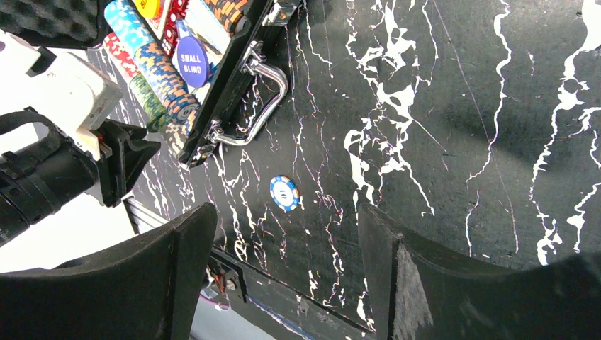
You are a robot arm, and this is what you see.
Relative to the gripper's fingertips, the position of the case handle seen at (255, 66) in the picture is higher.
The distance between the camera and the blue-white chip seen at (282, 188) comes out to 33 centimetres.
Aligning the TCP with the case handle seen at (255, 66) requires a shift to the left.
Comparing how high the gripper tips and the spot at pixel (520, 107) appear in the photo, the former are lower.
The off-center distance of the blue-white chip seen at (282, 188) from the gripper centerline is 1 centimetre left.
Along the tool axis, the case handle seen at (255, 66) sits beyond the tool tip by 15 centimetres.
